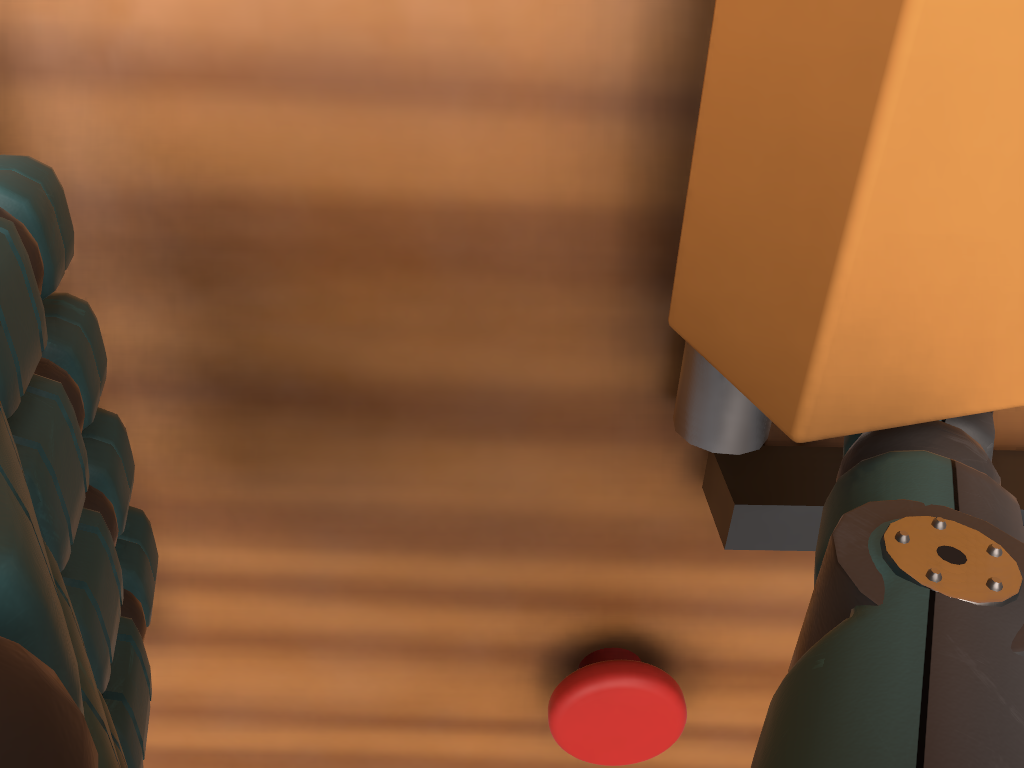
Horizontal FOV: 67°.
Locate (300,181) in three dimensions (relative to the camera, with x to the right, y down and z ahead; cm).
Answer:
(-5.3, -5.0, 19.2)

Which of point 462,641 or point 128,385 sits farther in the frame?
point 462,641

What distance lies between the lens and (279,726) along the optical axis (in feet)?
0.98

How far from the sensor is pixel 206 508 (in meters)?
0.24

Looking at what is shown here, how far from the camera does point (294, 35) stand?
6.88 inches

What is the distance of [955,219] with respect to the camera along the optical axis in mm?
119

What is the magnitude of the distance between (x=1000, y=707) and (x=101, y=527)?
145mm

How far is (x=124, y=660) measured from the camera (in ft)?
0.49

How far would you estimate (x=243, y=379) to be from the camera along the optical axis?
22.0cm

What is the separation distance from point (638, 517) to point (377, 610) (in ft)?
0.32

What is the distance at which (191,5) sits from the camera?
0.17 meters

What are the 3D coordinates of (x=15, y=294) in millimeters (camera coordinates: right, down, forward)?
(-72, -13, 111)

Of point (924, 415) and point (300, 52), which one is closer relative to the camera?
point (924, 415)

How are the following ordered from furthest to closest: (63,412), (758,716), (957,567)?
(758,716) → (63,412) → (957,567)

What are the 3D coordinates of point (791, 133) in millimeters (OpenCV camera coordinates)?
(45, -41, 125)

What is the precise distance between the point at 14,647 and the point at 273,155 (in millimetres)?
156

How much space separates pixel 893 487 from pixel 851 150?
57mm

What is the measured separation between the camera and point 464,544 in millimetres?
253

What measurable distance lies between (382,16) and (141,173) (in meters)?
0.07

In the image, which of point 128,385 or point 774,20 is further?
point 128,385

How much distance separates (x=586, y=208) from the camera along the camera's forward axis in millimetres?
196

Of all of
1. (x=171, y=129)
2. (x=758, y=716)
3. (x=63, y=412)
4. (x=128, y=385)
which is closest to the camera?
(x=63, y=412)
